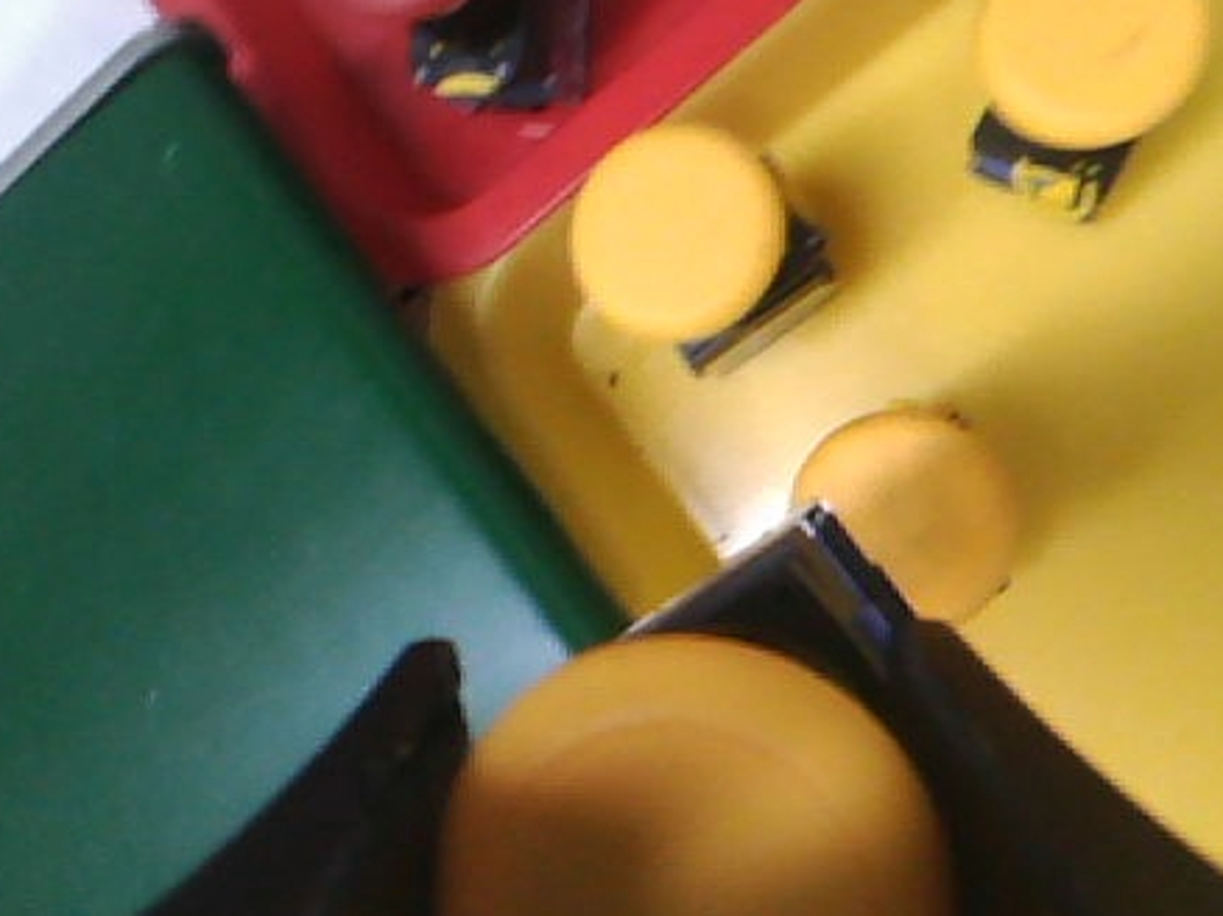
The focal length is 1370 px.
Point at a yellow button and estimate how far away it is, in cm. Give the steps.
Location: (1098, 20)
Opposite edges: (975, 32), (1207, 32)
Size in pixels = 1207 - 975 = 232 px
Actual size ≈ 3.7 cm
Distance from the camera = focal length · actual size / size in pixels = 1370 · 3.7 / 232 = 21.8 cm
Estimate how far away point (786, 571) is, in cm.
11.9
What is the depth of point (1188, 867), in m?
0.076
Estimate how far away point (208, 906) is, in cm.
7.6
